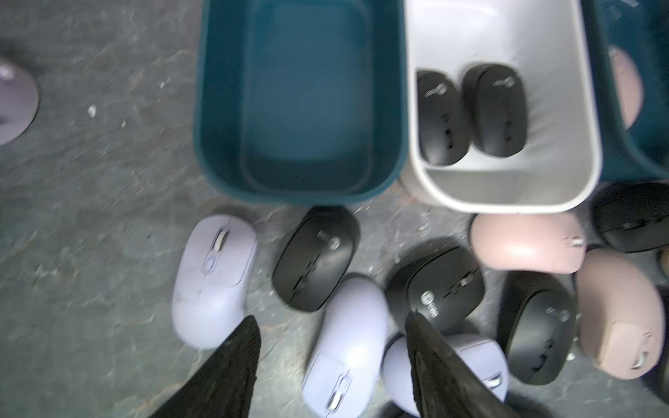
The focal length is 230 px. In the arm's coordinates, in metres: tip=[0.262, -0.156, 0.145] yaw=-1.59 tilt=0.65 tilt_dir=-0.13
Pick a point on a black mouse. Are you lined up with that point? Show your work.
Black mouse: at (314, 259)
Spot straight below the gripper: (323, 285)
Error right in the image ≈ -0.008 m
Error up in the image ≈ 0.022 m
Image right, in the arm's axes = (cos(yaw), sin(yaw)) = (cos(-1.59), sin(-1.59)) = (-0.019, -1.000)
Image up, in the arm's axes = (-sin(yaw), cos(yaw)) = (1.000, -0.019)
Move = error right × image right + error up × image up = -0.008 × (-0.019, -1.000) + 0.022 × (1.000, -0.019) = (0.022, 0.008) m
Goal = tip + move = (0.262, -0.156) + (0.022, 0.008) = (0.284, -0.148) m
Distance to move = √(0.022² + 0.008²) = 0.023 m
Lined up (within 0.02 m)? 0.023 ≥ 0.02, so no
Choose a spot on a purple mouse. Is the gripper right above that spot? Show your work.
Purple mouse: at (344, 362)
Spot straight below the gripper: (323, 285)
Error right in the image ≈ 0.017 m
Error up in the image ≈ -0.056 m
Image right, in the arm's axes = (cos(yaw), sin(yaw)) = (cos(-1.59), sin(-1.59)) = (-0.019, -1.000)
Image up, in the arm's axes = (-sin(yaw), cos(yaw)) = (1.000, -0.019)
Move = error right × image right + error up × image up = 0.017 × (-0.019, -1.000) + (-0.056) × (1.000, -0.019) = (-0.056, -0.016) m
Goal = tip + move = (0.262, -0.156) + (-0.056, -0.016) = (0.206, -0.172) m
Distance to move = √((-0.056)² + (-0.016)²) = 0.058 m
Lined up (within 0.02 m)? 0.058 ≥ 0.02, so no
